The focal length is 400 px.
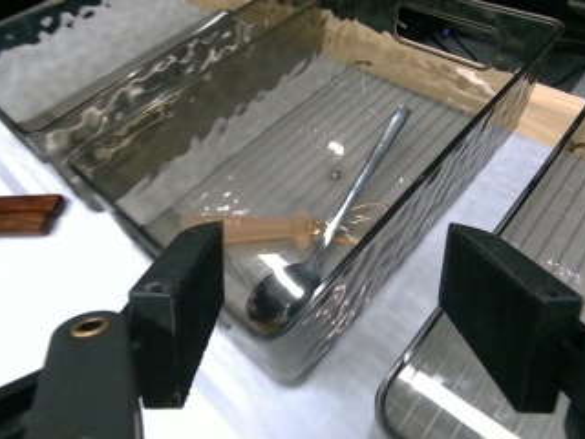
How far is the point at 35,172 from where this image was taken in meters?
0.316

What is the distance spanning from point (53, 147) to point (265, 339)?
7.22 inches

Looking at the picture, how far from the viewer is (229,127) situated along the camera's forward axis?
0.286 meters

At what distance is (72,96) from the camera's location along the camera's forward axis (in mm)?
373

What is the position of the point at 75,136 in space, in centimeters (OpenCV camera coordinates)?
(-13.1, -5.0, 24.0)

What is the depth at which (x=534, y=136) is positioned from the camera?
0.941ft

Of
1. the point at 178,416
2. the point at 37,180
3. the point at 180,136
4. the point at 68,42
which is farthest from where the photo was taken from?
the point at 68,42

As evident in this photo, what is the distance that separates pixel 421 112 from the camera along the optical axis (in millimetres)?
314

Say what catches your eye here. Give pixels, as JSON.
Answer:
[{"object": "bin", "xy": [419, 172]}]

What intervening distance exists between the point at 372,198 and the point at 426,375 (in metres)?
0.116

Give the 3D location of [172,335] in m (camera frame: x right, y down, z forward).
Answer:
(-0.021, 0.020, 0.068)

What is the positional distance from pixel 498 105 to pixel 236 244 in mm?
168

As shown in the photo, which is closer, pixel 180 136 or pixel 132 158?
pixel 132 158

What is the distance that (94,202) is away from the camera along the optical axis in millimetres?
278

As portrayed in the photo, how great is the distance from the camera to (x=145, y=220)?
0.883 ft

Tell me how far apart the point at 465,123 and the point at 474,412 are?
0.206 meters

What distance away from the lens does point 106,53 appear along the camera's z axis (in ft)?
1.241

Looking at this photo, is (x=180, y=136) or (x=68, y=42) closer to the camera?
(x=180, y=136)
